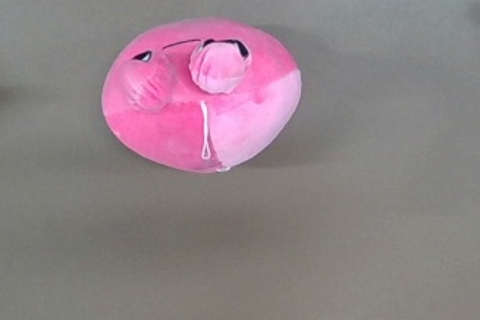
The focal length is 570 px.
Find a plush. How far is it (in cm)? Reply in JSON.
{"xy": [201, 91], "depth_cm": 47.7}
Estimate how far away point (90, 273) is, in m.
0.667
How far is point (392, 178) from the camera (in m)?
0.642
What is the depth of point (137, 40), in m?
0.506
